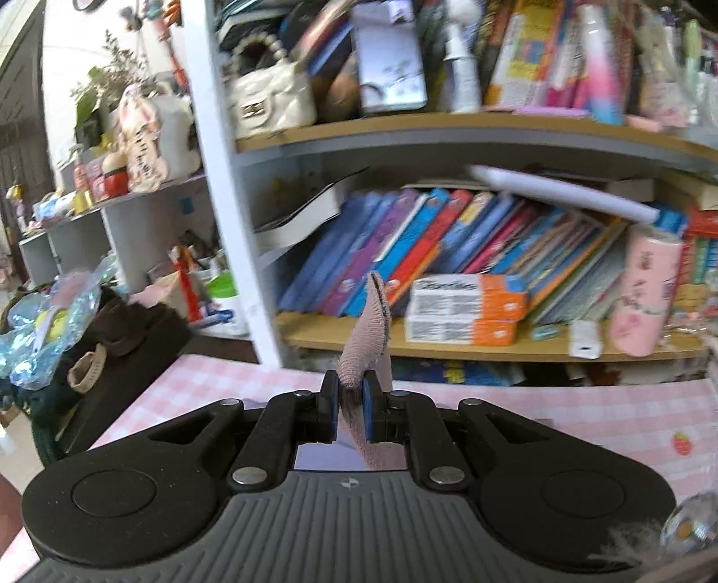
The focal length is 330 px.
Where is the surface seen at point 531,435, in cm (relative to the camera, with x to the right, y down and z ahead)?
(4.5, 3.3, 6.8)

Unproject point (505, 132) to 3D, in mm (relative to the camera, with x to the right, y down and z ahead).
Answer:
(212, -224, 373)

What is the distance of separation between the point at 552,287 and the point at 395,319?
242mm

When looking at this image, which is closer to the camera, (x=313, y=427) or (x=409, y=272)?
(x=313, y=427)

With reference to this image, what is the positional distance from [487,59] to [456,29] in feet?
0.186

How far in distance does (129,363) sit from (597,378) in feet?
2.616

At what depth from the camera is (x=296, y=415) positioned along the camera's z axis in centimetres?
8.3

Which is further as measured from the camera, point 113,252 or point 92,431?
point 113,252

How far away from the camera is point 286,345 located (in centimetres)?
52.4

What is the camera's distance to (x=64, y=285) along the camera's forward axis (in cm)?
53.5

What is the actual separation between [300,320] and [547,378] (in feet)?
1.414

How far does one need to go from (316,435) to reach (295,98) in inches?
15.07

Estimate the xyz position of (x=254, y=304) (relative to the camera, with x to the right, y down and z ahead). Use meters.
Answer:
(-0.135, 0.008, 0.476)

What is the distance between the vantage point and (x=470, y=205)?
0.413 m

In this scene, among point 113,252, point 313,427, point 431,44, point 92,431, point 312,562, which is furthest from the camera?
point 113,252

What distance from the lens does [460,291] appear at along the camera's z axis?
0.409 meters

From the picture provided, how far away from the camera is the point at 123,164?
520 millimetres

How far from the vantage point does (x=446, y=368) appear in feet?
1.681

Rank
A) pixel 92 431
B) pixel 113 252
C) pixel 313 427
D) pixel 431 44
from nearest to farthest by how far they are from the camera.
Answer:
pixel 313 427
pixel 431 44
pixel 92 431
pixel 113 252

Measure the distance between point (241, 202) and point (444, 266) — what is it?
11.49 inches

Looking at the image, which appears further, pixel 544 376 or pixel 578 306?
pixel 544 376

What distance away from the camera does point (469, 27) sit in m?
0.290

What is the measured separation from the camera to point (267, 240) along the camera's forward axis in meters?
0.471
